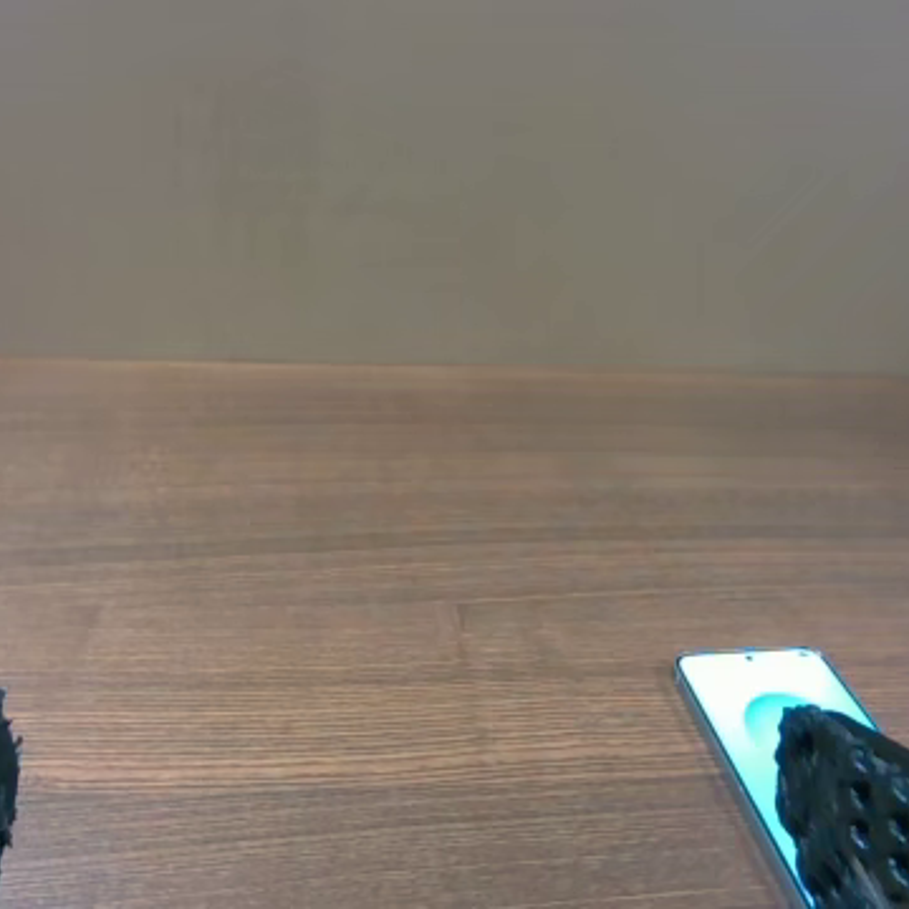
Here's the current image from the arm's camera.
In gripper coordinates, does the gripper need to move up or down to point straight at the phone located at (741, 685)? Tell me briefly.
It's down in the gripper's frame.
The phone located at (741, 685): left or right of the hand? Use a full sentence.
In the photo, the phone located at (741, 685) is found to the right of the gripper.
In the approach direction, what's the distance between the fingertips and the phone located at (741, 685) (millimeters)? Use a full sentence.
Along the tool axis, the phone located at (741, 685) sits beyond the tool tip by 197 millimeters.
